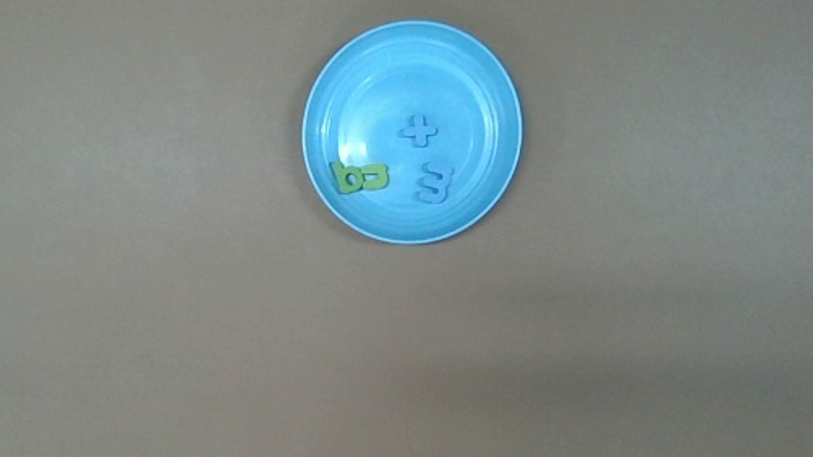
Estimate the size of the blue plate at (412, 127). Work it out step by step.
Actual size ≈ 19.8 cm
Edges: (412, 21), (412, 242)
Apparent size = 242 - 21 = 221 px
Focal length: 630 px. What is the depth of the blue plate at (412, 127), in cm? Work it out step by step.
Depth = focal length × actual size / apparent size = 630 × 19.8 / 221 = 56.4 cm
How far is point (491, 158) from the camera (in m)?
0.580
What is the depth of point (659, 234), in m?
0.590
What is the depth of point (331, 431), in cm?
64.2
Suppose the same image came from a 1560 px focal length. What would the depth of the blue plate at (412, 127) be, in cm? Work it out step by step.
Depth = focal length × actual size / apparent size = 1560 × 19.8 / 221 = 139.8 cm
